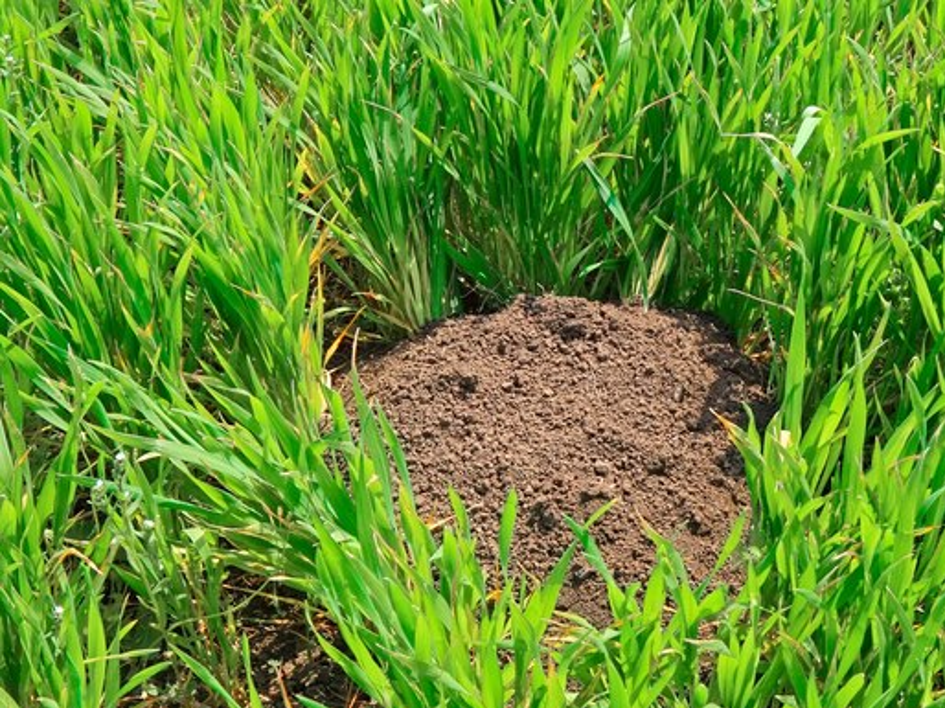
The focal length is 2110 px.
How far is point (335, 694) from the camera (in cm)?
171.0
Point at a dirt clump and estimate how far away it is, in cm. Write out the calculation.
Location: (576, 433)
Edge pixels: (337, 385), (741, 466)
Span in pixels = sqrt((741 - 337)^2 + (466 - 385)^2) = 412 px
True span ≈ 36.0 cm
Distance from the camera = focal length * true span / span in pixels = 2110 * 36.0 / 412 = 184.4 cm
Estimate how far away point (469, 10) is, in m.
1.936
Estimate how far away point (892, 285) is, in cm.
184.8
